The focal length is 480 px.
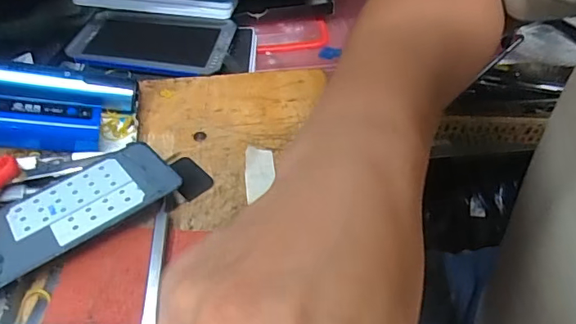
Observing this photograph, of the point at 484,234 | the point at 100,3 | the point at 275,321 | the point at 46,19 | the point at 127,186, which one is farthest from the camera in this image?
the point at 484,234

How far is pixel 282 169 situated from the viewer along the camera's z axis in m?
0.20

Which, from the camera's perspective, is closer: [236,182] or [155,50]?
[236,182]

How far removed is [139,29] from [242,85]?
176 millimetres

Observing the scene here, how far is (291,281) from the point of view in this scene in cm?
14.4

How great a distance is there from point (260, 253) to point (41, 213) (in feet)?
0.71

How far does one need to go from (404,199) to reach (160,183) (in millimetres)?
192

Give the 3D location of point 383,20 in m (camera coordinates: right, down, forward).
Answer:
(0.053, -0.080, 0.267)

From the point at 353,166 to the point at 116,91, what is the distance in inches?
10.86

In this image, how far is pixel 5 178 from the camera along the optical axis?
1.067ft

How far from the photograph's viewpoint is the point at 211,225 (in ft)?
1.10

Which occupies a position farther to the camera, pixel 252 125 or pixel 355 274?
pixel 252 125

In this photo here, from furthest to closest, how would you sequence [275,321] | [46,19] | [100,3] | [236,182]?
1. [46,19]
2. [100,3]
3. [236,182]
4. [275,321]

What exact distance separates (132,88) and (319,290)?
30.7 centimetres

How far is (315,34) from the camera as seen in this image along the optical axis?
547 mm

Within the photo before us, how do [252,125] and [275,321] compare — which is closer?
[275,321]

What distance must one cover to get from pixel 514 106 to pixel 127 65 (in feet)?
1.48

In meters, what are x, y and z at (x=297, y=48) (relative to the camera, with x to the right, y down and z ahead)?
(0.010, -0.128, 0.535)

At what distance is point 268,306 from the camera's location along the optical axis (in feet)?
0.45

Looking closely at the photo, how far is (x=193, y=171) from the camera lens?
367 millimetres

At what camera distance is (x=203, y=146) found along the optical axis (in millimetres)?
387

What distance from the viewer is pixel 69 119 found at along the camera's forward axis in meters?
0.35

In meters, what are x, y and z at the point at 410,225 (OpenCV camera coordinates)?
(0.044, 0.023, 0.175)
